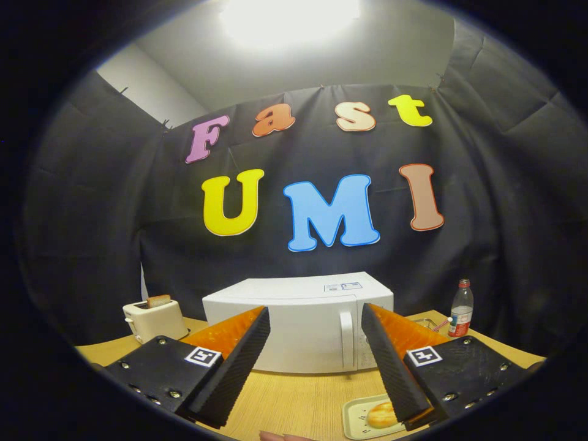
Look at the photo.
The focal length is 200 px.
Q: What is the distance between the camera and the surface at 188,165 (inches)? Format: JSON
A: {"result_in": 37.1}
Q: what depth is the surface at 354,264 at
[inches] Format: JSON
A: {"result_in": 26.5}
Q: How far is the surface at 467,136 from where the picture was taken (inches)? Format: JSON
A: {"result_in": 23.7}
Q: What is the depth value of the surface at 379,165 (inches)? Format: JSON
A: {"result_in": 28.5}
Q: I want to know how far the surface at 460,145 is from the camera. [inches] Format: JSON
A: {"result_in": 24.3}
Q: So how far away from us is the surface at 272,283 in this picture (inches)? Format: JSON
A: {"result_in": 21.1}
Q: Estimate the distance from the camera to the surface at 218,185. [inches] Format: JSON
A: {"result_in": 34.0}
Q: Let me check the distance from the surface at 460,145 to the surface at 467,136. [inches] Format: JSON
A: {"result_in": 3.4}
